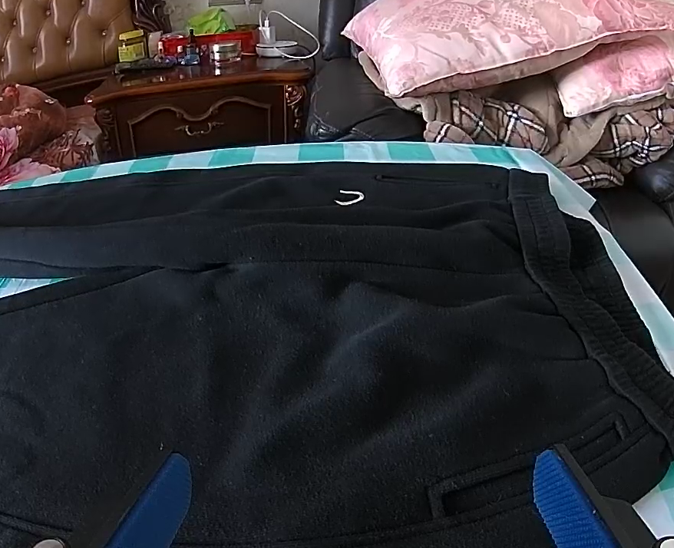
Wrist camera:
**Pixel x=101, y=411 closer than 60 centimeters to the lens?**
yes

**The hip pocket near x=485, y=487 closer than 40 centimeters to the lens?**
yes

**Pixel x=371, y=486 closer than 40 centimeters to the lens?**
yes

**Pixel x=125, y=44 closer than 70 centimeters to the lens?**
no

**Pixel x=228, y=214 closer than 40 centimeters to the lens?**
no

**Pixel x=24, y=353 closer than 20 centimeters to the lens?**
no

